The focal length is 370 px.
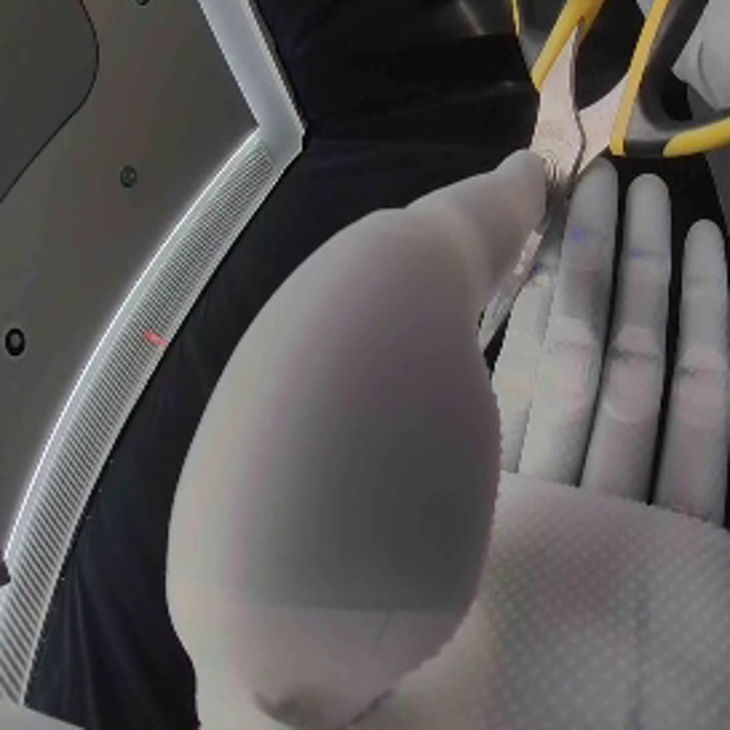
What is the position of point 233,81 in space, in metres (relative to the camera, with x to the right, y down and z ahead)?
(-0.592, -0.905, 1.290)

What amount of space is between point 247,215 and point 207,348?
54.4 centimetres

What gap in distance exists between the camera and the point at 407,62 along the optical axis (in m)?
1.148

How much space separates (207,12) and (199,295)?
901 mm

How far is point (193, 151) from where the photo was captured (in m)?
1.269

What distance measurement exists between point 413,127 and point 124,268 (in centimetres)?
117.2

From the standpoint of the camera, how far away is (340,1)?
1041mm

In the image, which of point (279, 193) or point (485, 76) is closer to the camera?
point (485, 76)

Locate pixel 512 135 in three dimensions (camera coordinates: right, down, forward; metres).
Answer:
(0.459, -0.588, 0.989)

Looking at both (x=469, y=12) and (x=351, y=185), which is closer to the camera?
(x=469, y=12)

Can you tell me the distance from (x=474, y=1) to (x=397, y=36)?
1.044 ft

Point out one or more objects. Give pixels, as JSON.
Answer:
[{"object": "blades", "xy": [525, 252]}]

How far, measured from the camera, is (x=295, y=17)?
1.165 metres

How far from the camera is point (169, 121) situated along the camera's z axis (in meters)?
1.156

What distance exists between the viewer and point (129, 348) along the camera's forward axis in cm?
125.0

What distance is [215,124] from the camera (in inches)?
51.16

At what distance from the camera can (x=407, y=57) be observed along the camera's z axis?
1129 millimetres
